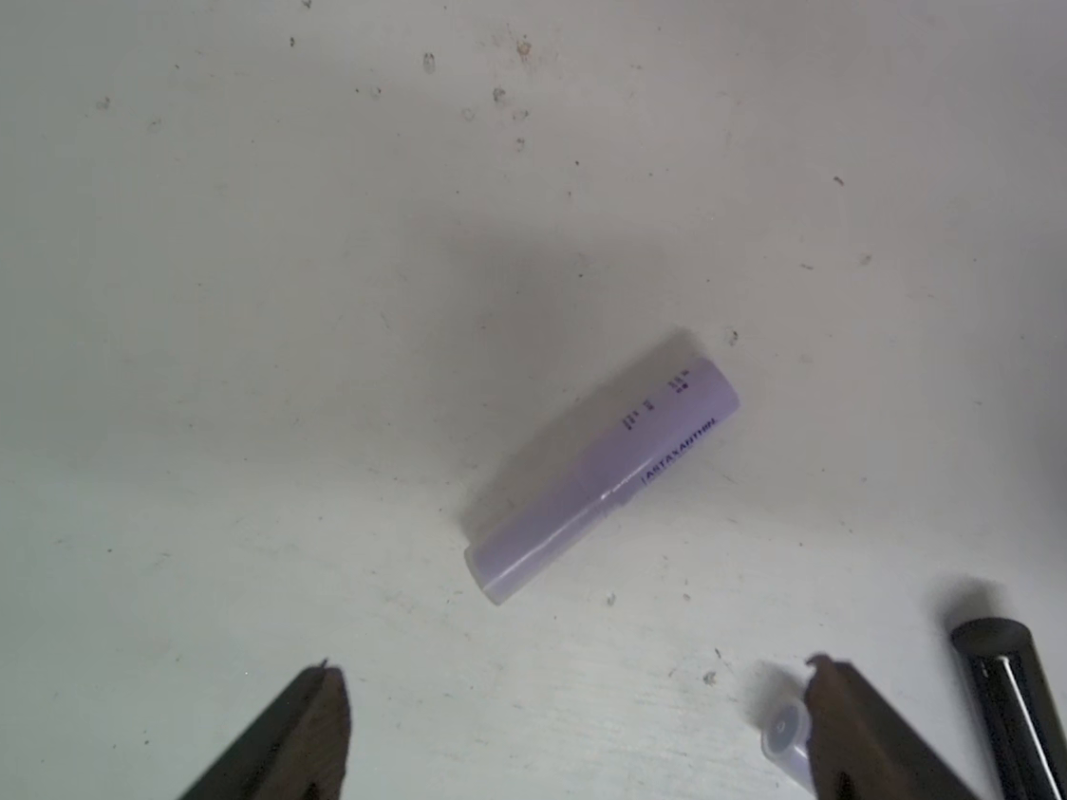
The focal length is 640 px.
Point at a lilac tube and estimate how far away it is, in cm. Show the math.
Pixel: (679, 415)
Endpoints: (477, 583), (723, 377)
Span in pixels = sqrt((723 - 477)**2 + (583 - 377)**2) = 321 px
Actual span ~ 8.0 cm
Depth = focal length * actual span / span in pixels = 640 * 8.0 / 321 = 16.0 cm
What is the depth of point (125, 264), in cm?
17.3
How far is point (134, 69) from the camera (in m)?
0.18
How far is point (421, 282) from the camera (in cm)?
17.9
